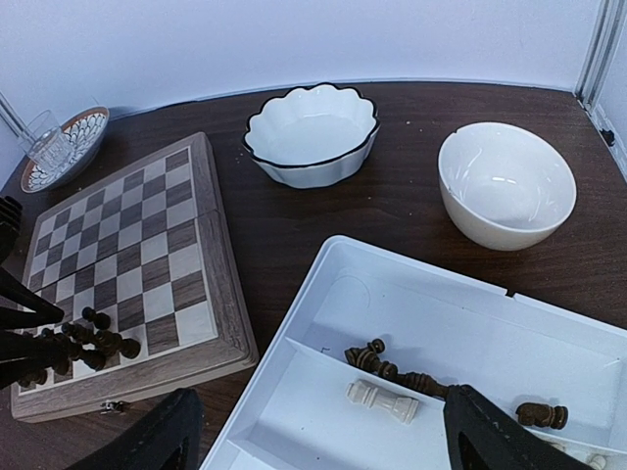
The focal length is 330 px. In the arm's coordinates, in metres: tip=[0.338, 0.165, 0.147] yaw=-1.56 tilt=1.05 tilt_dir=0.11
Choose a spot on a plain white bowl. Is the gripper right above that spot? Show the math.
Plain white bowl: pixel (507, 188)
Where the gripper would land: (358, 427)
Error right in the image ≈ 0.153 m
Error up in the image ≈ 0.178 m
Image right, in the arm's axes = (cos(yaw), sin(yaw)) = (cos(-1.56), sin(-1.56)) = (0.011, -1.000)
Image up, in the arm's axes = (-sin(yaw), cos(yaw)) = (1.000, 0.011)
Move = error right · image right + error up · image up = 0.153 · (0.011, -1.000) + 0.178 · (1.000, 0.011) = (0.180, -0.151) m
Target = tip + move = (0.338, 0.165) + (0.180, -0.151) = (0.518, 0.014) m
Distance to move = √(0.180² + (-0.151)²) = 0.235 m
Lined up (within 0.02 m)? 0.235 ≥ 0.02, so no
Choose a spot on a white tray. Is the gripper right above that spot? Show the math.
White tray: pixel (447, 325)
Where the gripper would land: (358, 427)
Error right in the image ≈ 0.071 m
Error up in the image ≈ 0.067 m
Image right, in the arm's axes = (cos(yaw), sin(yaw)) = (cos(-1.56), sin(-1.56)) = (0.011, -1.000)
Image up, in the arm's axes = (-sin(yaw), cos(yaw)) = (1.000, 0.011)
Move = error right · image right + error up · image up = 0.071 · (0.011, -1.000) + 0.067 · (1.000, 0.011) = (0.068, -0.070) m
Target = tip + move = (0.338, 0.165) + (0.068, -0.070) = (0.406, 0.095) m
Distance to move = √(0.068² + (-0.070)²) = 0.098 m
Lined up (within 0.02 m)? 0.098 ≥ 0.02, so no
